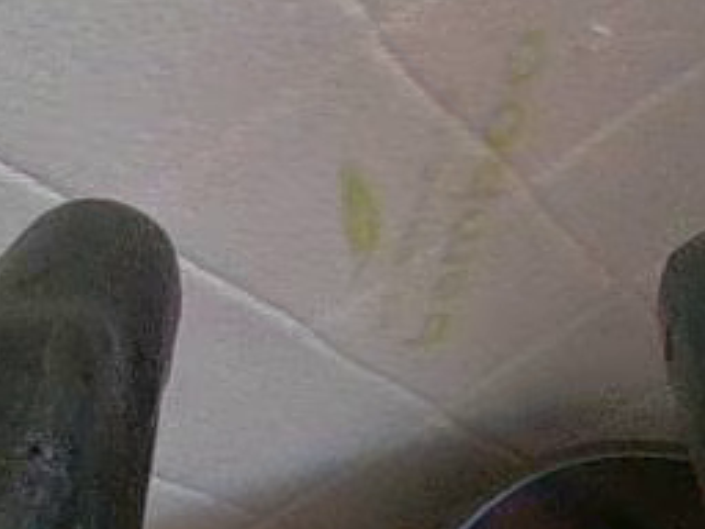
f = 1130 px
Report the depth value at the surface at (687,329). The camera is 97 mm from the surface at (687,329).
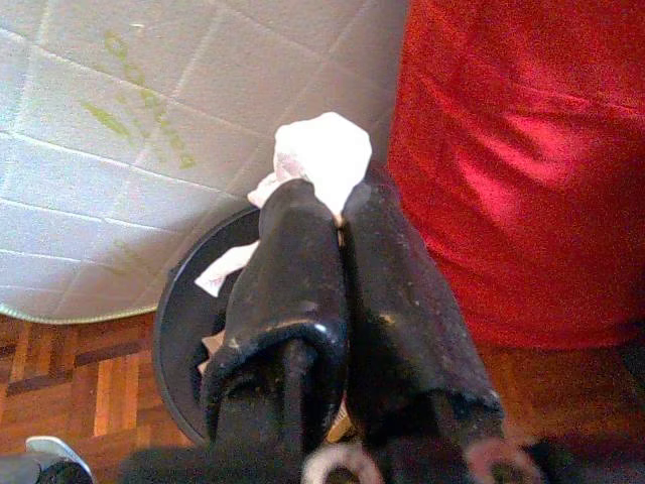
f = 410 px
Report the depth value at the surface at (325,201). The camera is 75 mm from the surface at (325,201).
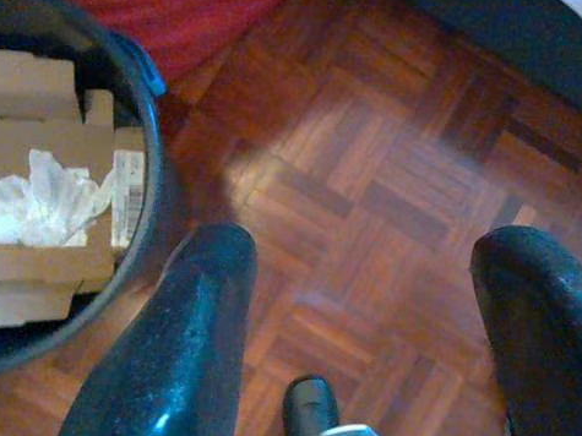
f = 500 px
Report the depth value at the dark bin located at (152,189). The camera is 366 mm from the dark bin located at (152,189).
